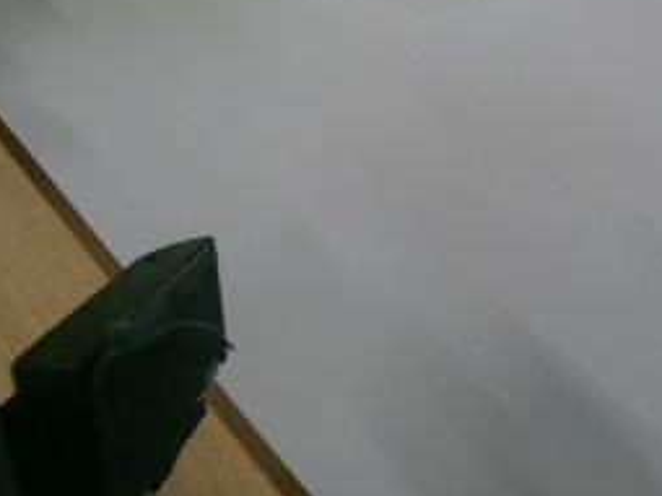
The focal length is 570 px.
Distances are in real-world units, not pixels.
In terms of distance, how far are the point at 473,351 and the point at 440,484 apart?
1.23 inches

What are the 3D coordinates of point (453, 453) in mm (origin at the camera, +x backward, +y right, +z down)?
(-126, 28, 46)

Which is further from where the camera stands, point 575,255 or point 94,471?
point 575,255

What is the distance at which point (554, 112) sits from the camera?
0.541 feet

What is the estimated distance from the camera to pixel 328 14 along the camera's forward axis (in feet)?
0.65

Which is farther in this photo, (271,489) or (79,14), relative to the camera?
(79,14)

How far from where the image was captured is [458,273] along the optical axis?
145 millimetres

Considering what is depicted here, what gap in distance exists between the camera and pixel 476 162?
0.527 ft

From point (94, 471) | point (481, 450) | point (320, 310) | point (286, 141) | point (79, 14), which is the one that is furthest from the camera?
point (79, 14)

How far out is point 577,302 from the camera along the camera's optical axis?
0.449ft

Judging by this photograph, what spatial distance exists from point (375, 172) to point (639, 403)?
0.303ft

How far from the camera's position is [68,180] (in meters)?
0.18

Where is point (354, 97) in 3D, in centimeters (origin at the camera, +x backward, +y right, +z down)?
(-17.8, 0.8, -4.8)

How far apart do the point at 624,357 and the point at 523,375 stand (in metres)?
0.03

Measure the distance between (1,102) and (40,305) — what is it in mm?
69

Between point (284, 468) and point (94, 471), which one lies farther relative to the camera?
point (284, 468)

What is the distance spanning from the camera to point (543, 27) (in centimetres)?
18.2

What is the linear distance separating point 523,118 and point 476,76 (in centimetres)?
2.2

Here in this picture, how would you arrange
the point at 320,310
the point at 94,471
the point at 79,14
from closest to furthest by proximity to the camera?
the point at 94,471 → the point at 320,310 → the point at 79,14

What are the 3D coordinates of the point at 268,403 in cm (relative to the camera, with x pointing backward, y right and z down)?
(-13.8, -1.4, 3.7)

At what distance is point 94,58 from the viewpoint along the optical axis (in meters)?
0.20

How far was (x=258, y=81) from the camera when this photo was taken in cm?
18.6
